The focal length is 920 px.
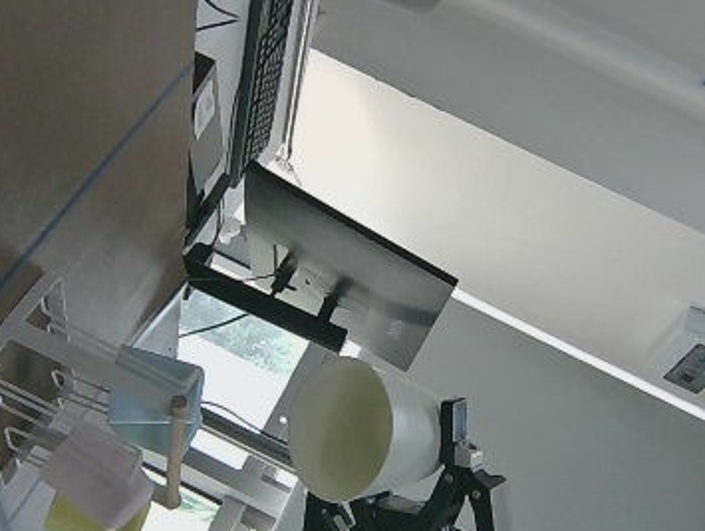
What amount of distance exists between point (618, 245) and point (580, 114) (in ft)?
1.32

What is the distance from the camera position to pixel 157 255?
1135 millimetres

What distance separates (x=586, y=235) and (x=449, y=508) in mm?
2249

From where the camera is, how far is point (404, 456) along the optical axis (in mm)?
531

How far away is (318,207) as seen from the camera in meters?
1.20

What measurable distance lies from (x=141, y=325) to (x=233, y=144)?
1.631ft

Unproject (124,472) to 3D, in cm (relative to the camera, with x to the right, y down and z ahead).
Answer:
(-19.6, 17.8, 79.7)

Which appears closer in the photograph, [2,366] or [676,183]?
[2,366]

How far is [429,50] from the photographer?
2.63 m

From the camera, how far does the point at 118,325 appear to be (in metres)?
1.11

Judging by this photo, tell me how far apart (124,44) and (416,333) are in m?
0.74

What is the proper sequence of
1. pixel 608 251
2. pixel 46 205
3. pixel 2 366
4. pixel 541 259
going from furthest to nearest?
pixel 541 259
pixel 608 251
pixel 2 366
pixel 46 205

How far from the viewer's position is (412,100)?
101.31 inches

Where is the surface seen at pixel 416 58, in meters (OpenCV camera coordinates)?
(0.180, -0.584, 2.612)

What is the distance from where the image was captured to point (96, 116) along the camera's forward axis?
0.79 m

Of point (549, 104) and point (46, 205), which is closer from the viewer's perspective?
point (46, 205)

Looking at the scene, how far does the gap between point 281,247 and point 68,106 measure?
664 mm

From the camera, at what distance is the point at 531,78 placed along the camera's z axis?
2.63 m

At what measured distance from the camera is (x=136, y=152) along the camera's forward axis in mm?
919

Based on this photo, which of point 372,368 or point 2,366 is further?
point 2,366

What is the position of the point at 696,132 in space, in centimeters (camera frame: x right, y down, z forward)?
(97.9, -37.9, 261.8)

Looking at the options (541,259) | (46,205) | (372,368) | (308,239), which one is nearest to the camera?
(372,368)

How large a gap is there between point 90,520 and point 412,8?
1823mm
